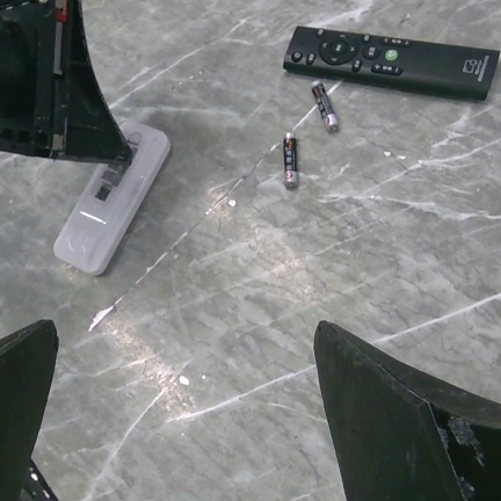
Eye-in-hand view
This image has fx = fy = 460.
width of the long black remote at 416,66? No need to be exact.
That'd be about 4 cm.
Please give distance of the long black remote at 416,66 from the white rectangular remote at 115,191. No need to be exact.
Looks like 25 cm.
How long does the long black remote at 416,66 measure from end to end? No need to be exact.
Maybe 15 cm.
